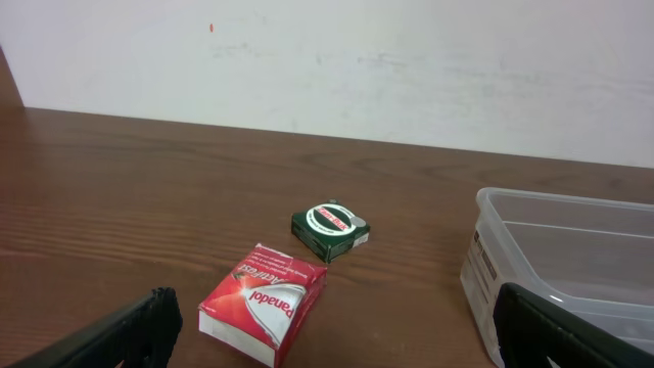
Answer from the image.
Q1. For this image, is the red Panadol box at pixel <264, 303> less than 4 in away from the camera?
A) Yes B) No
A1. B

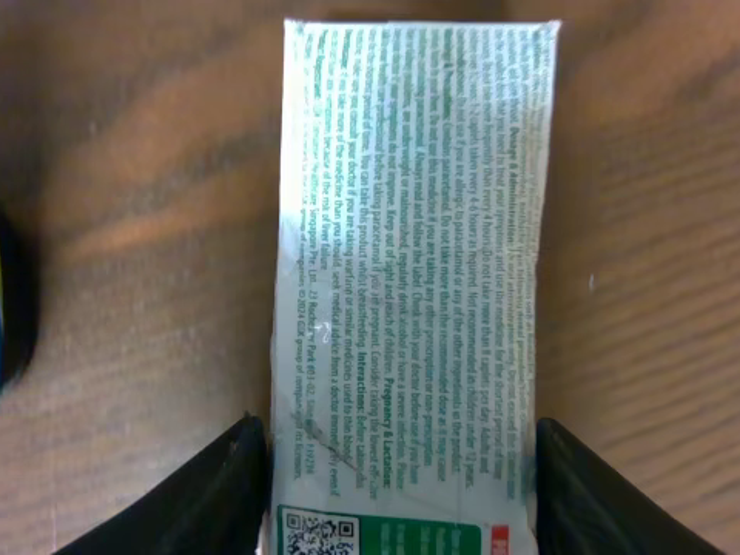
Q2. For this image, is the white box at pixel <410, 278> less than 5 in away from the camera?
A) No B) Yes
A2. B

